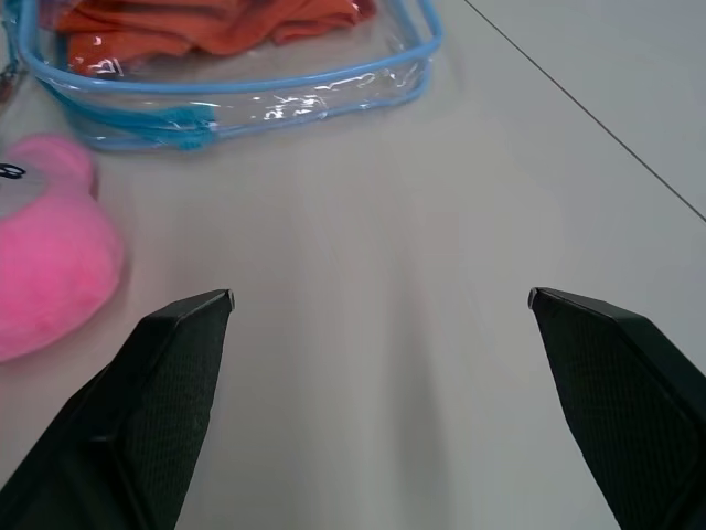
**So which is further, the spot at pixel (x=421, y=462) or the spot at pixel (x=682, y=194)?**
spot at pixel (x=682, y=194)

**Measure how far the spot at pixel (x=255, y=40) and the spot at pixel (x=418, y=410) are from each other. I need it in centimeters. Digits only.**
21

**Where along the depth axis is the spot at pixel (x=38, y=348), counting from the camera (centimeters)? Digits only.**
15

